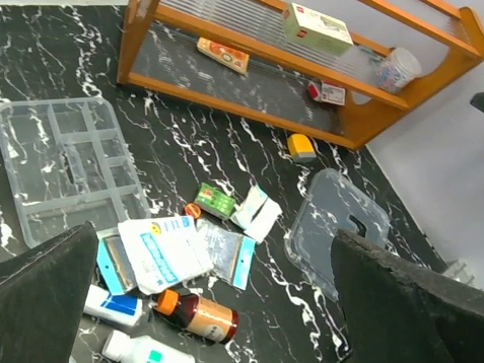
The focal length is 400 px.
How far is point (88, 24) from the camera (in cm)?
66.0
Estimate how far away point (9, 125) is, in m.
0.520
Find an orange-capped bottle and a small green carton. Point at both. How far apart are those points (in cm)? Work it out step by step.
Orange-capped bottle: at (201, 316), depth ≈ 47.6 cm
Small green carton: at (312, 28), depth ≈ 60.8 cm
Difference in the image plane ≈ 43.0 cm
Depth difference = 60.8 − 47.6 = 13.2 cm
Distance = √(difference in the image plane² + depth difference²) = √(43.0² + 13.2²) = 45.0 cm
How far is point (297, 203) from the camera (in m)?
0.694
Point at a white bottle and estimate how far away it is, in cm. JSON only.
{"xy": [152, 362], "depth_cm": 42.6}
